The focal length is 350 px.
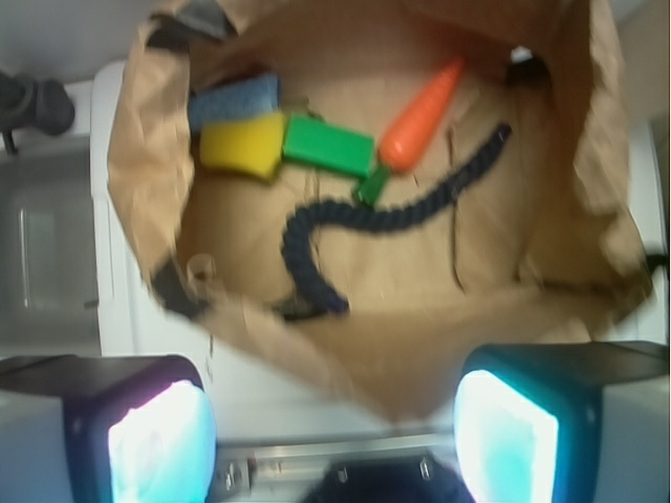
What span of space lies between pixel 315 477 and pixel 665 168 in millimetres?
378

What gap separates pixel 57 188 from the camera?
0.315 meters

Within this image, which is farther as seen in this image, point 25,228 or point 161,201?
point 25,228

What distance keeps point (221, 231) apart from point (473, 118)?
20.1cm

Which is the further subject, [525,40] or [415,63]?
[415,63]

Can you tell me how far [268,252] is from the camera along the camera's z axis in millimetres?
252

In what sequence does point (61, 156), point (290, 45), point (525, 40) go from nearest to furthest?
point (525, 40), point (290, 45), point (61, 156)

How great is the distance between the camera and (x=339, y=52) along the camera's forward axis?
0.798 feet

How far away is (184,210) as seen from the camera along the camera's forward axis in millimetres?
152

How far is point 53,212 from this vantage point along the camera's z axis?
322 millimetres

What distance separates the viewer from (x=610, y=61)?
0.136 meters

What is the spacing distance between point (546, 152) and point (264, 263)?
0.218 m

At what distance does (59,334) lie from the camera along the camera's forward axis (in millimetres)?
308

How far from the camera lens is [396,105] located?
255 mm

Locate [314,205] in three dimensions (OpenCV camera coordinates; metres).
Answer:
(-0.003, -0.034, 0.235)

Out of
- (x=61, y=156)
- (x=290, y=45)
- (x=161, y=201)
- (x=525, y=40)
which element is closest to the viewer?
(x=161, y=201)

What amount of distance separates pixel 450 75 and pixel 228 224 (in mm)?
193

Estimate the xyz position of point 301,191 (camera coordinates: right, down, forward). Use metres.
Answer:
(-0.013, -0.048, 0.255)

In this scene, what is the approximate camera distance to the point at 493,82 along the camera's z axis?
0.812 feet

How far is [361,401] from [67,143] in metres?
0.311

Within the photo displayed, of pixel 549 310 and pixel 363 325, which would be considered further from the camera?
pixel 363 325

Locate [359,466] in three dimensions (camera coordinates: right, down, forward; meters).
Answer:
(0.029, 0.151, 0.242)

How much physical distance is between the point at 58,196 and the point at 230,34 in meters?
0.269
